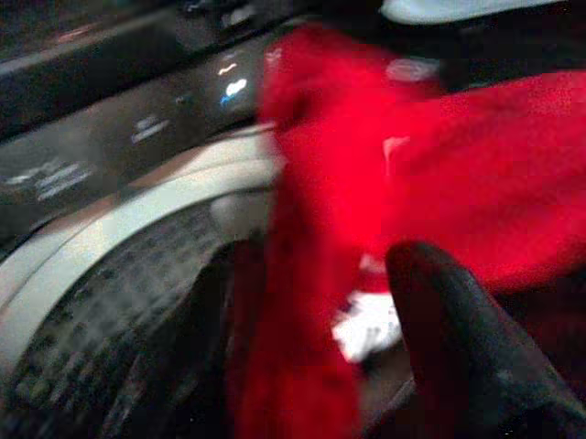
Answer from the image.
What's the depth of the spot at pixel (255, 252) in this frame?
Maybe 9.4cm.
Tell me which of the spot at pixel (490, 319) and the spot at pixel (402, 270) sits nearer to the lens.
The spot at pixel (490, 319) is closer to the camera.
Guess how far the spot at pixel (526, 407) is from the lens.
5.4cm, roughly.
camera to the spot at pixel (411, 262) distance pls
Close to 8.7cm.
Give an estimate of the distance between the spot at pixel (411, 262) and the spot at pixel (201, 329).
Straight line: 4.9cm.
Range to the spot at pixel (201, 329)?
Depth: 6.5cm.
Along the viewing direction, how far away is the spot at pixel (392, 288)?
About 10.3cm.
